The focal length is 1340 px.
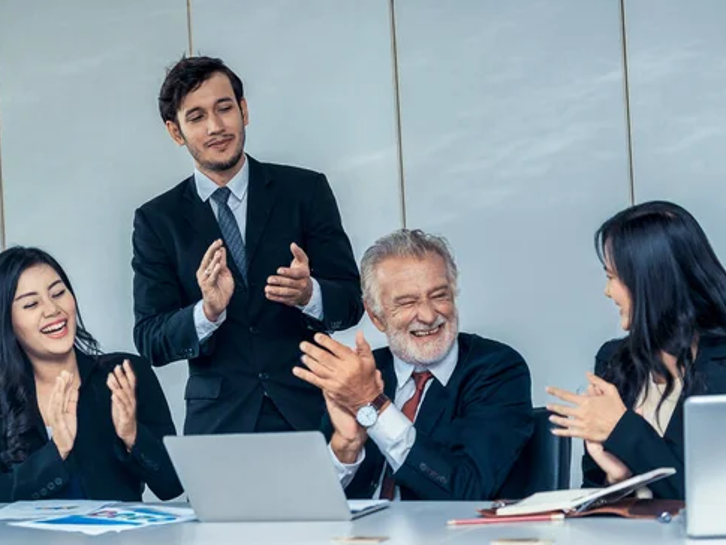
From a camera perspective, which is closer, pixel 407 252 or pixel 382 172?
pixel 407 252

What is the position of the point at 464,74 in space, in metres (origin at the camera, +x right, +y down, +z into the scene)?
(0.41, -0.80, 5.39)

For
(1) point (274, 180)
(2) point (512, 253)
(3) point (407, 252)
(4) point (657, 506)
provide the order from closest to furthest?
(4) point (657, 506)
(3) point (407, 252)
(1) point (274, 180)
(2) point (512, 253)

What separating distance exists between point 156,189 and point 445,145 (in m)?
1.22

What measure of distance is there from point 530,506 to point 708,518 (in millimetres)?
458

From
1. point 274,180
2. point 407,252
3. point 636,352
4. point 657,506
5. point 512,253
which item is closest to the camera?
point 657,506

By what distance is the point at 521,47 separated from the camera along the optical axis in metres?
5.35

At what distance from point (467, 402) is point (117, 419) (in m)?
0.97

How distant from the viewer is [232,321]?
4.19 meters

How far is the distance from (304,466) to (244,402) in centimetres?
154

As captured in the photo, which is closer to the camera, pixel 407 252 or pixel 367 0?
pixel 407 252

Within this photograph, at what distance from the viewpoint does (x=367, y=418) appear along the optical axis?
3.20 metres

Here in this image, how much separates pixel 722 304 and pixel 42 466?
71.2 inches

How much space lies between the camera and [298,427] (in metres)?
4.09

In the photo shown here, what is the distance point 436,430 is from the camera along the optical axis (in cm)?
340

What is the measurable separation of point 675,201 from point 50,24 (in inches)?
107

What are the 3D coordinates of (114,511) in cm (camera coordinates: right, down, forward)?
(-56, 54, 303)

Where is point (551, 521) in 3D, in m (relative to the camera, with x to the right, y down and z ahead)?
(0.35, 0.46, 2.49)

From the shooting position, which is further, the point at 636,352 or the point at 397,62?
the point at 397,62

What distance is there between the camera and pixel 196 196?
14.1 ft

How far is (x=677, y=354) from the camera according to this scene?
3.00m

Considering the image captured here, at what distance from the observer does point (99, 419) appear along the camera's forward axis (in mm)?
3800

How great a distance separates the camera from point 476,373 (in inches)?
136
